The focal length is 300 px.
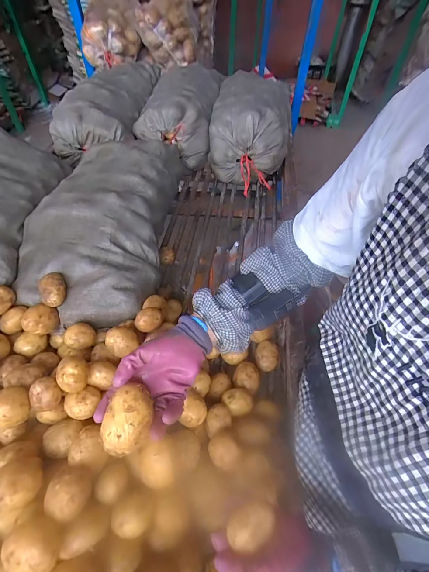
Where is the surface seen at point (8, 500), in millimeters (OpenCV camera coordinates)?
(-289, 301, 417)

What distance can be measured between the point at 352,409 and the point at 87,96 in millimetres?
1417

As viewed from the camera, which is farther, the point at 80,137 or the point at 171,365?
the point at 80,137

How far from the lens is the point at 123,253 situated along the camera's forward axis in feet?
2.38

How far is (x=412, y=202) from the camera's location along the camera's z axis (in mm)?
237

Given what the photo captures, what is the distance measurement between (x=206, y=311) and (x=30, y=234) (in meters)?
0.57

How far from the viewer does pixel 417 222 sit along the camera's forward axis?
9.17 inches

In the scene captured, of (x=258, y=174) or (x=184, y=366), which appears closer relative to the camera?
(x=184, y=366)

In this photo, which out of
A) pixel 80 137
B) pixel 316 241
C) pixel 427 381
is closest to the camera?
pixel 427 381

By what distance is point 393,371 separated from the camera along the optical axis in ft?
0.85

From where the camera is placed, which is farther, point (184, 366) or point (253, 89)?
point (253, 89)

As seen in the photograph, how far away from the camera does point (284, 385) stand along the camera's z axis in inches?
27.11

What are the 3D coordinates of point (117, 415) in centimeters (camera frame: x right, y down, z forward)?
(-11.3, 15.0, 34.4)

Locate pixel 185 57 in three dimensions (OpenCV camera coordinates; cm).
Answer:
(-18.6, -146.8, 190.5)

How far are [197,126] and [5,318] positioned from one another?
90.8cm

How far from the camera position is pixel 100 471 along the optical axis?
46.0 cm

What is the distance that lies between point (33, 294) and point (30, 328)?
95mm

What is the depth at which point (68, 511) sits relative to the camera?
0.41m

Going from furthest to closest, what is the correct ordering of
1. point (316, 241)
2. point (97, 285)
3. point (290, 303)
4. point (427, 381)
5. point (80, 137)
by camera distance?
point (80, 137), point (97, 285), point (290, 303), point (316, 241), point (427, 381)

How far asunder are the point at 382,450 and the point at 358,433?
30mm

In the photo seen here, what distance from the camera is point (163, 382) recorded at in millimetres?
399

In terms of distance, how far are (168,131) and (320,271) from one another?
0.92m

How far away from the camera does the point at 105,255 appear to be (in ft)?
2.33
